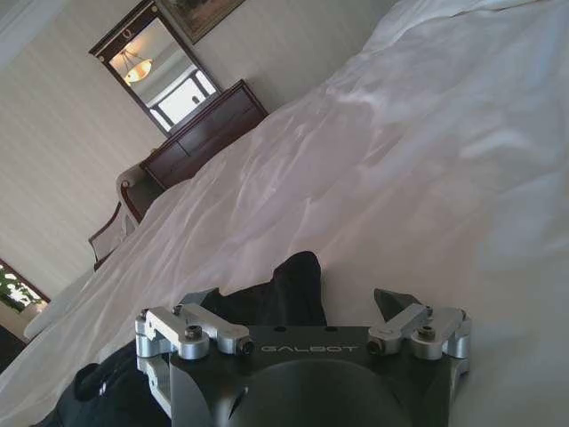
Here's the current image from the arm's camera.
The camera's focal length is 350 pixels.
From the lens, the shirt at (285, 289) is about 216 mm away.
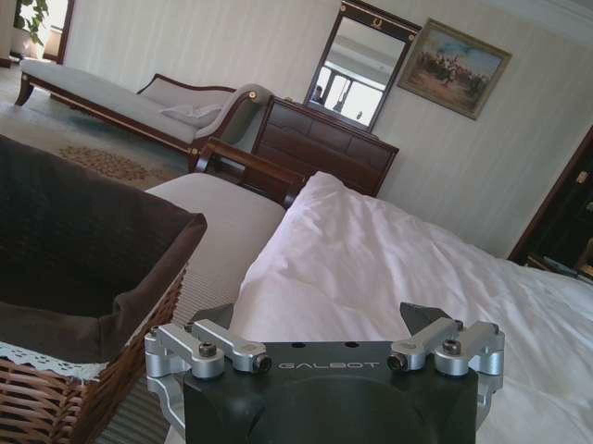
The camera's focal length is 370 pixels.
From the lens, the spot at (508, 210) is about 3540 mm away.
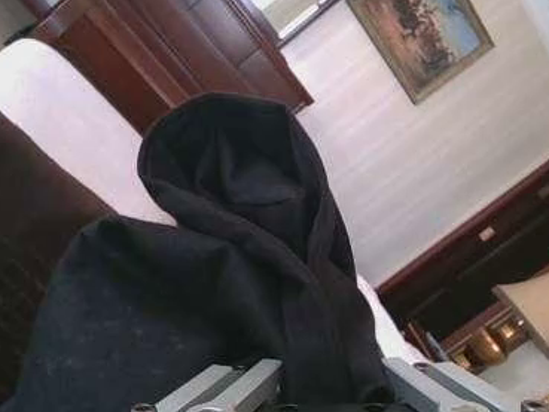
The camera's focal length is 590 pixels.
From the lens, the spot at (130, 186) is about 1126 mm away.
